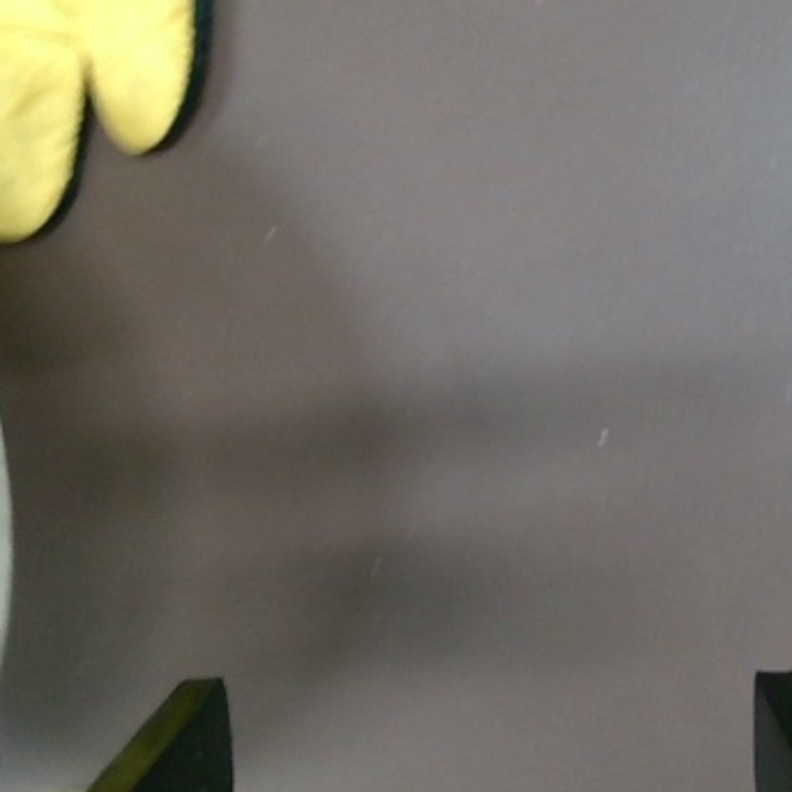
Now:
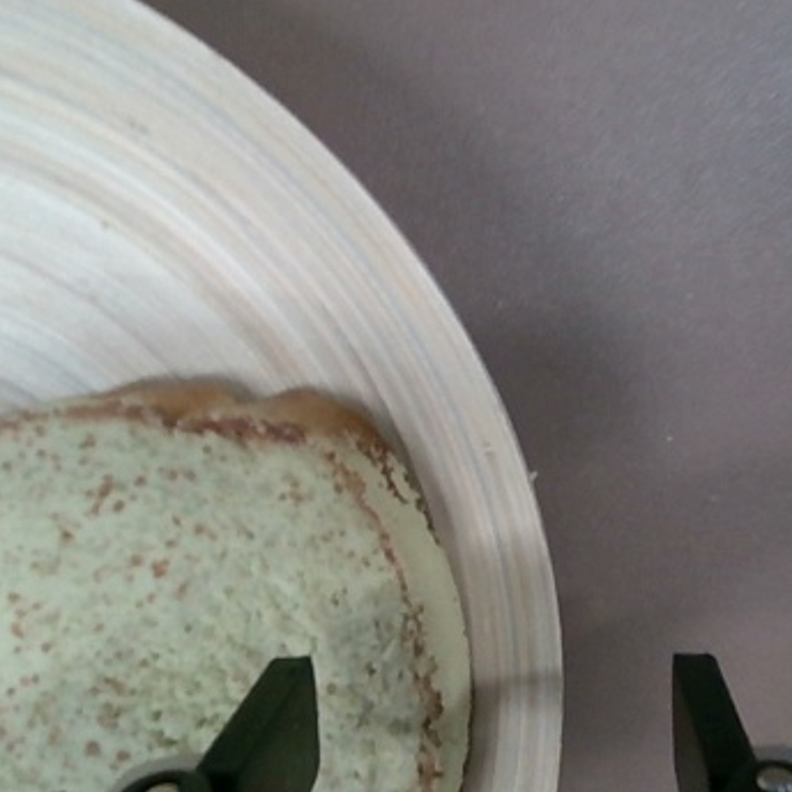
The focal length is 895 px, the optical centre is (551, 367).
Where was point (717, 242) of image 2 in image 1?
[735, 315]
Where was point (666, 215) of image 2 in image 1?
[705, 294]
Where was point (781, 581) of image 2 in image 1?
[751, 538]
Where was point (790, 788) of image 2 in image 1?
on the gripper
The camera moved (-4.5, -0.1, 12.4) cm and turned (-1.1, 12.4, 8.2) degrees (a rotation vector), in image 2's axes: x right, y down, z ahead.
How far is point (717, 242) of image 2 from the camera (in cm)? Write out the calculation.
Same point in image 1: (735, 315)
Lens distortion: small
Corrected for the turn = (735, 315) rotated by (1.1, -12.4, -8.2) degrees = (529, 287)
Shift in x = 529 - 717 = -188 px
Pixels from centre = 529 - 551 = -22 px
Depth = (focal length × move right - pixels from centre × move ahead) / shift = (895 × (-4.5) - (-22) × 12.4) / (-188) = (-4027.5 - (-272.8)) / (-188) = -3754.7 / (-188) = 20.0 cm
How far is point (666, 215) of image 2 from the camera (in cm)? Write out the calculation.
Same point in image 1: (705, 294)
Lens distortion: small
Corrected for the turn = (705, 294) rotated by (1.1, -12.4, -8.2) degrees = (497, 270)
Shift in x = 497 - 666 = -169 px
Pixels from centre = 497 - 551 = -54 px
Depth = (focal length × move right - pixels from centre × move ahead) / shift = (895 × (-4.5) - (-54) × 12.4) / (-169) = (-4027.5 - (-669.6)) / (-169) = -3357.9 / (-169) = 19.9 cm
